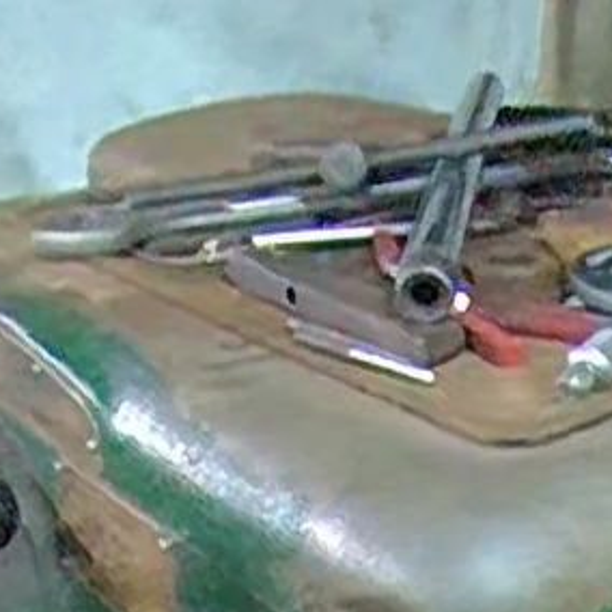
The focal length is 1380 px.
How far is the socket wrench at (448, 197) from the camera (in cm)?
73.2
